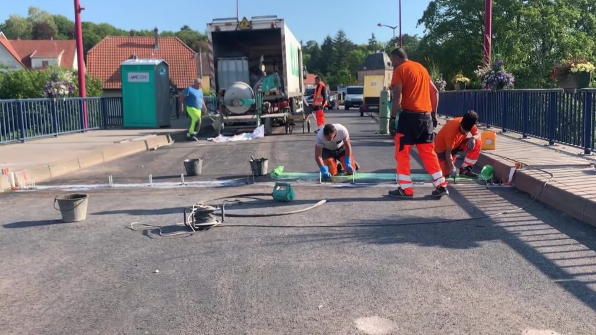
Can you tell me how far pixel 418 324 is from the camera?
355 centimetres

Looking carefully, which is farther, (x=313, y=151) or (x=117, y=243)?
(x=313, y=151)

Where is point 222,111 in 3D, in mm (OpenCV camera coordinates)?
(-2349, -1736, 17302)

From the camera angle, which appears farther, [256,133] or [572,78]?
[256,133]

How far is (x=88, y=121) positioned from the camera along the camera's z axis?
19234 mm

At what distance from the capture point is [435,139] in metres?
8.76

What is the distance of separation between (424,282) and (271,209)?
2.96 meters

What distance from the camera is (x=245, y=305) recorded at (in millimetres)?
3907

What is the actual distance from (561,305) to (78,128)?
17076 millimetres

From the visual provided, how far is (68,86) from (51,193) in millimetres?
10658

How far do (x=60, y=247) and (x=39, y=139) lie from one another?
37.7ft

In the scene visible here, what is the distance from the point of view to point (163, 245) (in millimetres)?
5447

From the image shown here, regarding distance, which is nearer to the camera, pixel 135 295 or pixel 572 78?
pixel 135 295

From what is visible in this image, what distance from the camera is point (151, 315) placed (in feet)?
12.3

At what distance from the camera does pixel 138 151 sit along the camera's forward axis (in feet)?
46.1

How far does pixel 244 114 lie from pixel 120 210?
34.4ft

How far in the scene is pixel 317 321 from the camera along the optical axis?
142 inches

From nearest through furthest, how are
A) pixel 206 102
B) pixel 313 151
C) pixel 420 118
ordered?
1. pixel 420 118
2. pixel 313 151
3. pixel 206 102

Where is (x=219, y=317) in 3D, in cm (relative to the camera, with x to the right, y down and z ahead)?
(-52, 100, 370)

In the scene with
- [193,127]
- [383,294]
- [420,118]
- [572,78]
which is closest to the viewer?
[383,294]

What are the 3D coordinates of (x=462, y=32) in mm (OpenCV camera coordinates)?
(13764, -11286, 46686)

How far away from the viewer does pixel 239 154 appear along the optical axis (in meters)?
12.8

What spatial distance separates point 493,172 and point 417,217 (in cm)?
301
